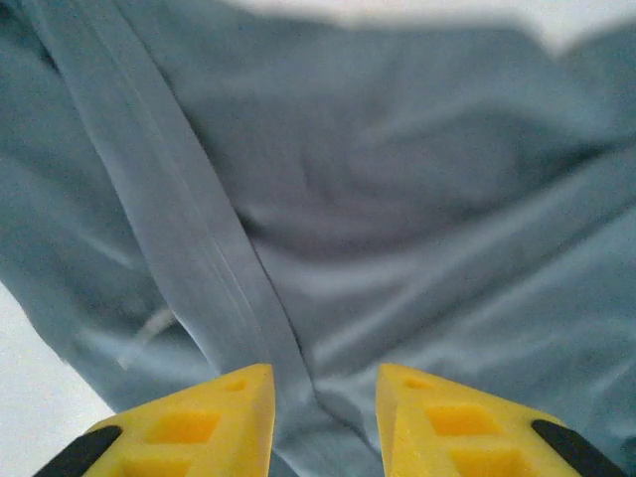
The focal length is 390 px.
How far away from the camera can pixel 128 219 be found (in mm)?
211

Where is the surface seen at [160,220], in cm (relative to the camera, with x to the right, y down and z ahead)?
(-8.6, -1.0, 21.1)

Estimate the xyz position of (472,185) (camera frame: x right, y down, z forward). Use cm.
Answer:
(8.5, -2.9, 21.4)

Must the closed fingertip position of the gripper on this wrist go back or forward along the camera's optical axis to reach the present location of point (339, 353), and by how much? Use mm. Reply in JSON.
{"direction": "forward", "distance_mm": 121}

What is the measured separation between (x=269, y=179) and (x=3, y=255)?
151 millimetres

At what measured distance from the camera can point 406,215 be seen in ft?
0.701

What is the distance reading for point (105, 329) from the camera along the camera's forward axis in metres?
0.212

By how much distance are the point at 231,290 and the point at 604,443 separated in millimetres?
220

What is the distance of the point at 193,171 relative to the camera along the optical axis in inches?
8.31

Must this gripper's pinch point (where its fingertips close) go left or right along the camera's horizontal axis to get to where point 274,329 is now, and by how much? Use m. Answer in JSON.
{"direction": "left", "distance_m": 0.025}

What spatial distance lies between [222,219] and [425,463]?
0.176 metres

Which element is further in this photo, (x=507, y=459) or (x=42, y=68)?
(x=42, y=68)

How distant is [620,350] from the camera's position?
8.50 inches

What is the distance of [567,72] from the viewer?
214mm

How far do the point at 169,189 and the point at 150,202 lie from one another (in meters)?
0.012

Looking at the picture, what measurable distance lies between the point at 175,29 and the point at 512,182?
20.2cm

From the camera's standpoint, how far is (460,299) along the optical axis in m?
0.215

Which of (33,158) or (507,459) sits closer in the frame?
(507,459)

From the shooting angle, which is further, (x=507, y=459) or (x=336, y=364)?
(x=336, y=364)

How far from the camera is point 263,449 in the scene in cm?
8.2

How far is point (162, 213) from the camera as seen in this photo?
8.30 inches

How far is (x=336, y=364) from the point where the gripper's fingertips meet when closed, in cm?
12.6

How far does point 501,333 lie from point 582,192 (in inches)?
3.56

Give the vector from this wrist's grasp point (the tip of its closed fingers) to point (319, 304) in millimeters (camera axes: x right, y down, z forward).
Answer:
(-1, 1, 120)

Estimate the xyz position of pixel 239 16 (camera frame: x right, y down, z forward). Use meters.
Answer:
(-0.043, -0.120, 0.210)
